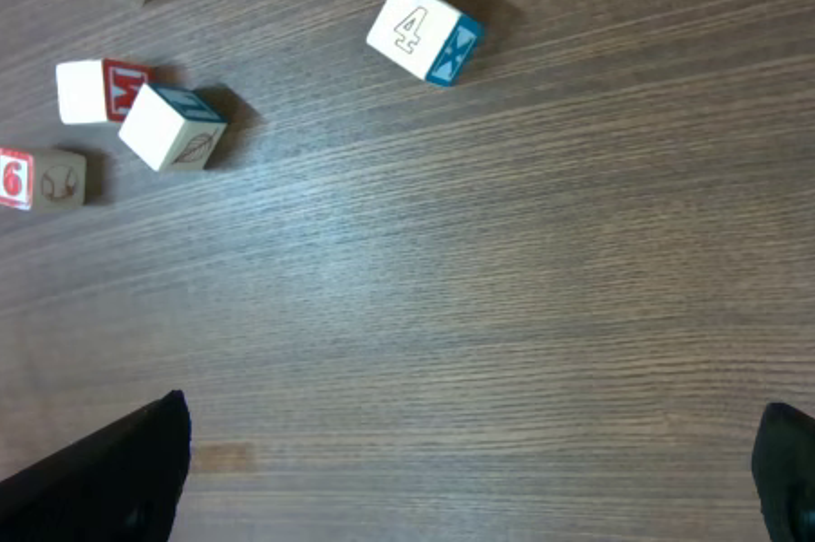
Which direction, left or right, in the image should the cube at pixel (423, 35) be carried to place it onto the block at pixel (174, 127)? Left
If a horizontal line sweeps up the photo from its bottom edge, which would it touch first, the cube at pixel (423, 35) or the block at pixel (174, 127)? The block
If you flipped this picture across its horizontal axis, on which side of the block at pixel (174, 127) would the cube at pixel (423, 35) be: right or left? Right
